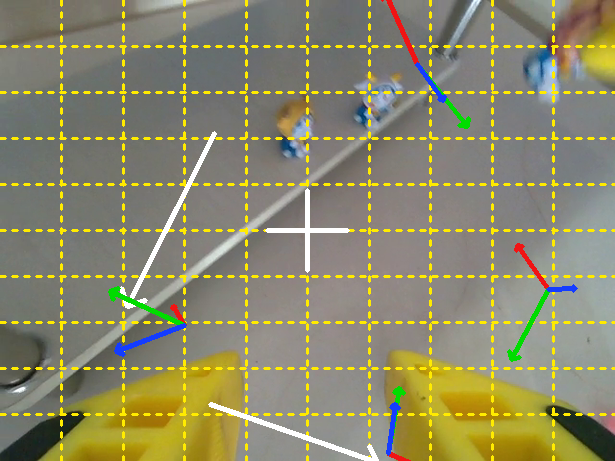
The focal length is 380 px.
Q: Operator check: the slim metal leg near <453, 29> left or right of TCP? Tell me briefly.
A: The slim metal leg near <453, 29>? right.
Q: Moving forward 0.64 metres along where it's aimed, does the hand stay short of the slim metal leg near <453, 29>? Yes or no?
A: no
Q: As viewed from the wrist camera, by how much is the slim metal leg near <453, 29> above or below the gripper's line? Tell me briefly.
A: Approximately 0.091 metres up.
